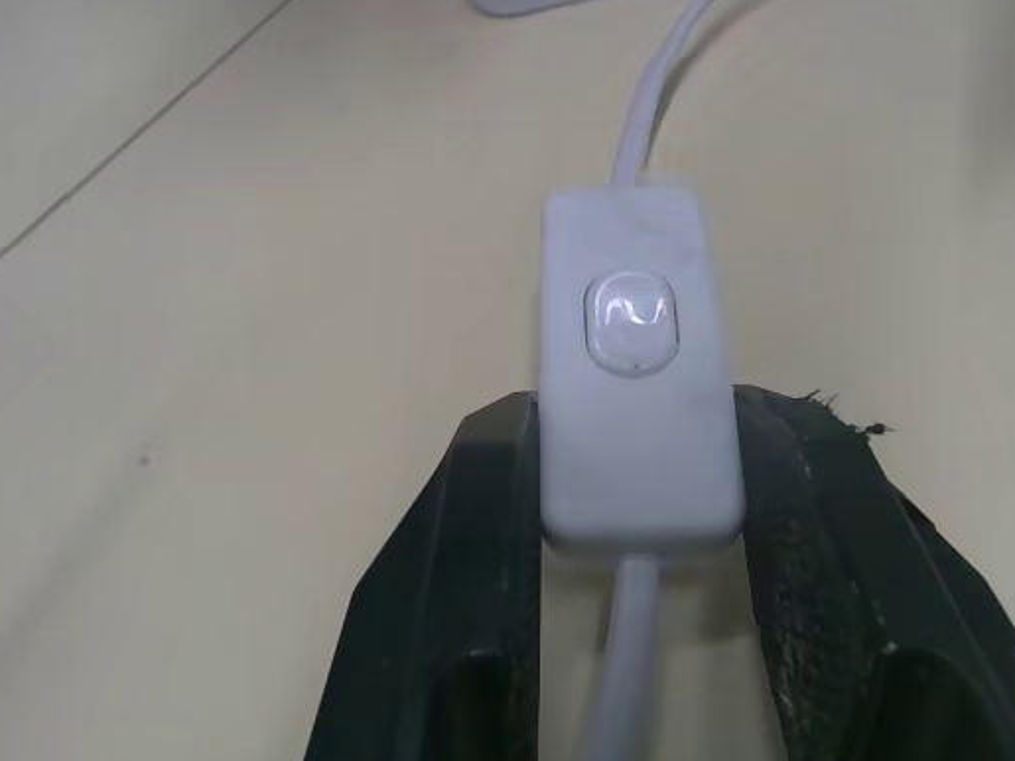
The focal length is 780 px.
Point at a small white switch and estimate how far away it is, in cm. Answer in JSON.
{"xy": [631, 361], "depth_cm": 8.8}
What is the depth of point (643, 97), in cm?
13.4
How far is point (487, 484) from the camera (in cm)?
7.3
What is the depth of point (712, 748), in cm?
8.8
